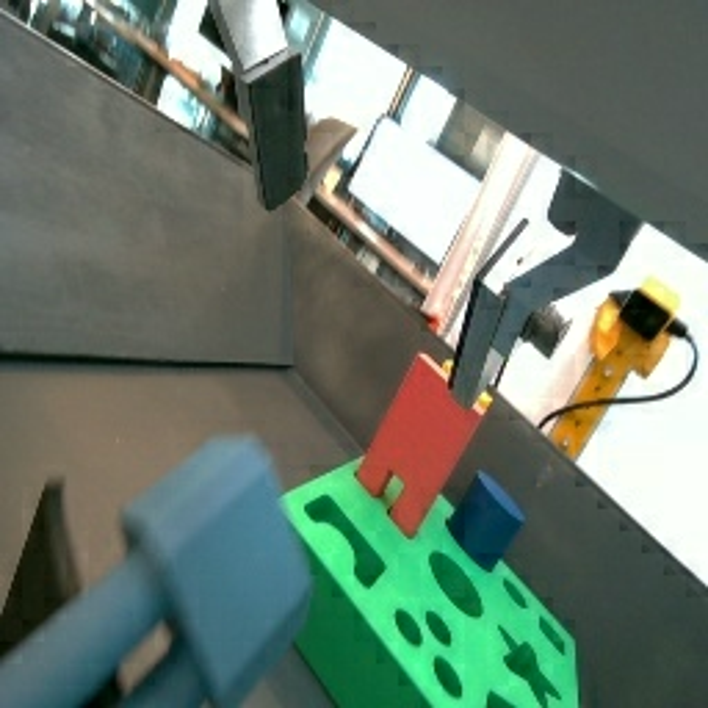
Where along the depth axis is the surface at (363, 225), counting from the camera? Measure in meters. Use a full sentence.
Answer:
From the lens, the surface at (363, 225) is about 2.302 meters away.
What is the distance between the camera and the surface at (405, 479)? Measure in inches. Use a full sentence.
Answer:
Relative to the camera, the surface at (405, 479) sits at a depth of 14.3 inches.
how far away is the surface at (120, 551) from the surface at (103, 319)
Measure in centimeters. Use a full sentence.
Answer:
The surface at (103, 319) and the surface at (120, 551) sit about 17.5 centimeters from each other.
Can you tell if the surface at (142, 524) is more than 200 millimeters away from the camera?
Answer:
no
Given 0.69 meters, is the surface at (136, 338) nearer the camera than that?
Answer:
yes
